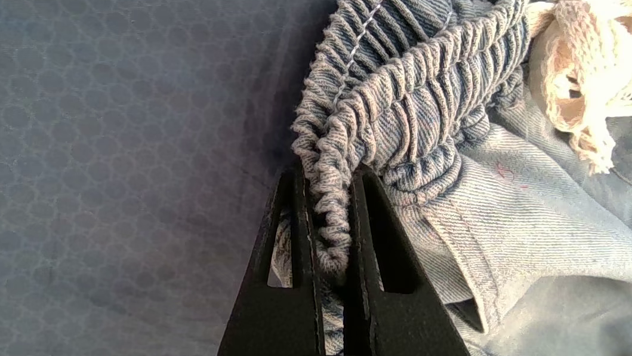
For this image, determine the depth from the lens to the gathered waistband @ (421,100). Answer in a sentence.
Relative to the camera, the gathered waistband @ (421,100) sits at a depth of 135 mm.
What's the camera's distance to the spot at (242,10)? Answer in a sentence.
The spot at (242,10) has a depth from the camera of 129 mm.
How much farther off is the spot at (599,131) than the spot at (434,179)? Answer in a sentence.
The depth of the spot at (599,131) exceeds that of the spot at (434,179) by 43 mm.
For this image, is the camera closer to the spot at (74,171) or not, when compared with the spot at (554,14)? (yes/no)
yes
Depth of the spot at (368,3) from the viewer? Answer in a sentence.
The camera sees the spot at (368,3) at a depth of 133 mm.
